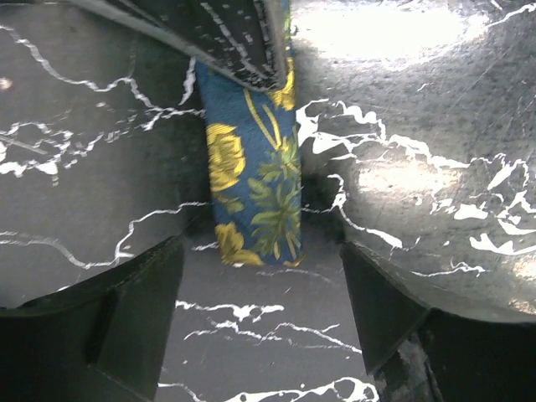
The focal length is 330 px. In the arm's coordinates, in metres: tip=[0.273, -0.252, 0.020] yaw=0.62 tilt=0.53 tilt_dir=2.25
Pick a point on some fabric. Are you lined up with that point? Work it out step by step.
Fabric: pixel (252, 138)
Where the gripper would land: (265, 246)
Offset right in the image ≈ -0.004 m
Offset up in the image ≈ 0.050 m
Image right, in the arm's axes = (cos(yaw), sin(yaw)) = (cos(0.62), sin(0.62)) = (0.814, 0.581)
Image up, in the arm's axes = (-sin(yaw), cos(yaw)) = (-0.581, 0.814)
Move = offset right · image right + offset up · image up = -0.004 · (0.814, 0.581) + 0.050 · (-0.581, 0.814) = (-0.032, 0.038) m
New position = tip + move = (0.273, -0.252) + (-0.032, 0.038) = (0.241, -0.214) m
Distance to move = √((-0.032)² + 0.038²) = 0.050 m
Lined up (within 0.02 m)? 0.050 ≥ 0.02, so no
